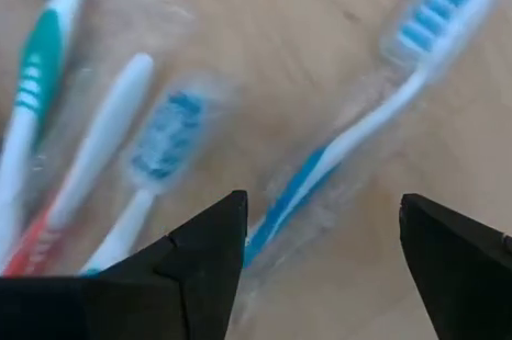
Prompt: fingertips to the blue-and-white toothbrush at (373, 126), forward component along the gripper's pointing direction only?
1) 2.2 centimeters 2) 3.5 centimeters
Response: 1

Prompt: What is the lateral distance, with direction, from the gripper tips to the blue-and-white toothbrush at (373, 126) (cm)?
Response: right 1.9 centimeters

